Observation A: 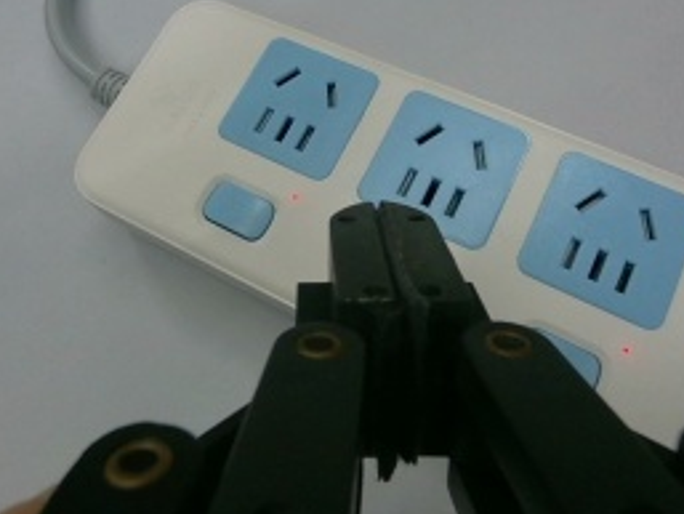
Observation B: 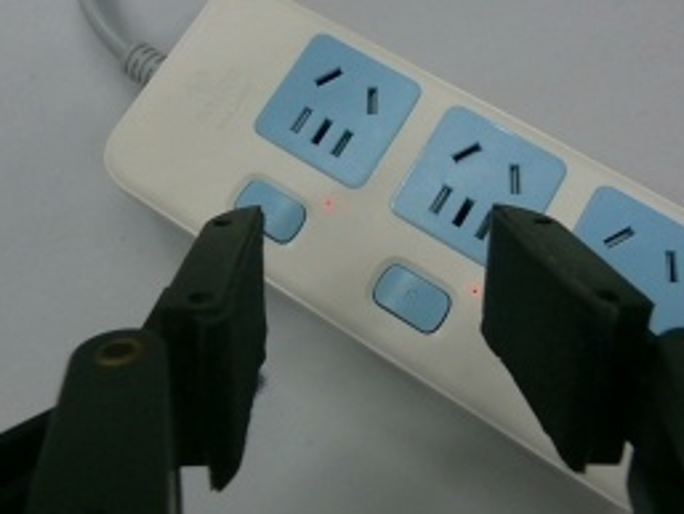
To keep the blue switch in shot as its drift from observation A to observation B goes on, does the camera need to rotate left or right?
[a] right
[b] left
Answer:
[a] right
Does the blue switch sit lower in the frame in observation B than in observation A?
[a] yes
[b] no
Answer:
[a] yes
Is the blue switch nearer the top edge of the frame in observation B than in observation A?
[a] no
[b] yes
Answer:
[a] no
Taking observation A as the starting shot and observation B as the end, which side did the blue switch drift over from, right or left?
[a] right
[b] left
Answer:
[b] left
